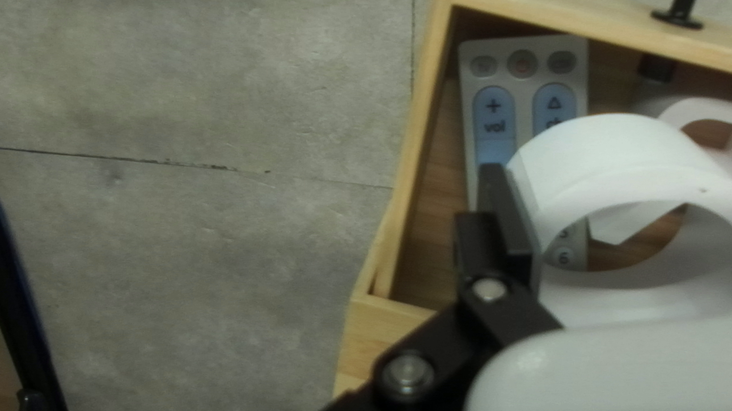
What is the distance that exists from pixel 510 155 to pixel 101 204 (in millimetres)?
332

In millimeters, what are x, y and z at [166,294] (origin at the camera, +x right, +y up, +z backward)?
(-155, -69, -495)

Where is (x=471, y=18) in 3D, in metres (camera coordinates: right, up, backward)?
(0.040, 0.071, -0.228)

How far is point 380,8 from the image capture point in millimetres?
337

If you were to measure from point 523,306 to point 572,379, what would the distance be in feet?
0.107

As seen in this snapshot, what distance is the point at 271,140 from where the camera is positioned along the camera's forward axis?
0.399 meters

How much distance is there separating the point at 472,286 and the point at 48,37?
1.261ft

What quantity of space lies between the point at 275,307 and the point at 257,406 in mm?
116

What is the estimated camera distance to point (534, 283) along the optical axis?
117 millimetres

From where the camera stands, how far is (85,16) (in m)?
0.388

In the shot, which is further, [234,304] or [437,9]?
[234,304]

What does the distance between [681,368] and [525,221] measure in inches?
2.15

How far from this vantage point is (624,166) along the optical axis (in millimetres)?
138

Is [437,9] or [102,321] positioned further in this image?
[102,321]

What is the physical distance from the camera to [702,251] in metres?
0.176

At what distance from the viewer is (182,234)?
459mm

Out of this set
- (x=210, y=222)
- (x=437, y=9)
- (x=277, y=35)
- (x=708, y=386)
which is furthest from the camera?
(x=210, y=222)

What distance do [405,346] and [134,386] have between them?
520 millimetres

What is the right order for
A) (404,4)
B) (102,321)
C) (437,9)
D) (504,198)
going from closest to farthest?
(504,198) < (437,9) < (404,4) < (102,321)

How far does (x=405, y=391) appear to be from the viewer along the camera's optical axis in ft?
0.323

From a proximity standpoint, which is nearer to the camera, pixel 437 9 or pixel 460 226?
pixel 460 226

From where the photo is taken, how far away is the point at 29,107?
0.435 metres

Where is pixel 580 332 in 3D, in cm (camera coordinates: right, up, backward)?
(2.9, -1.7, -8.1)
